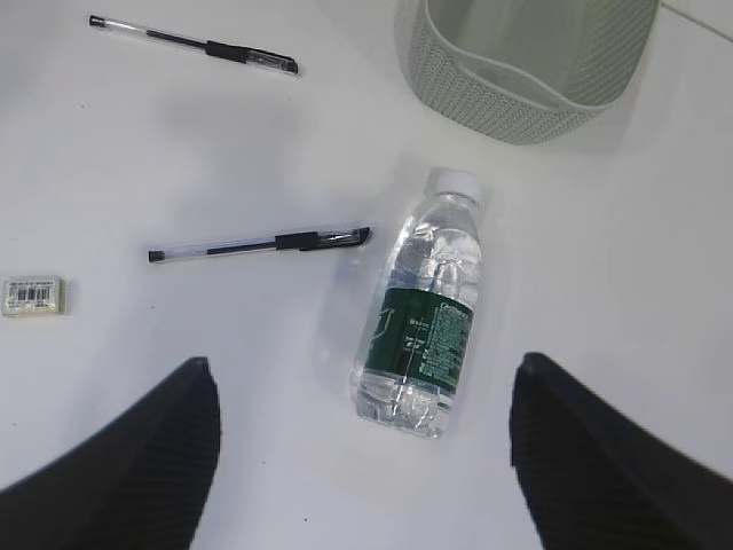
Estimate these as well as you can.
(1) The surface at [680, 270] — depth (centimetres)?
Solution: Approximately 45.1 cm.
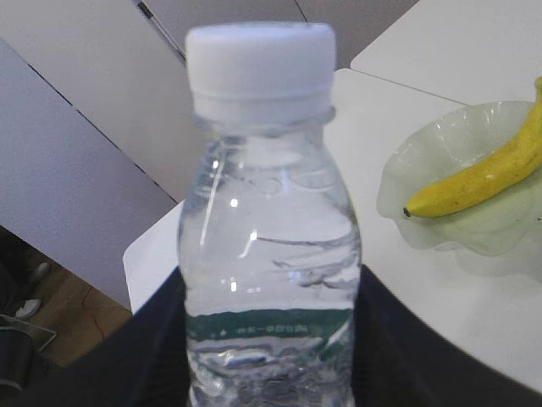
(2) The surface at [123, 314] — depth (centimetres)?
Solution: Approximately 223.5 cm.
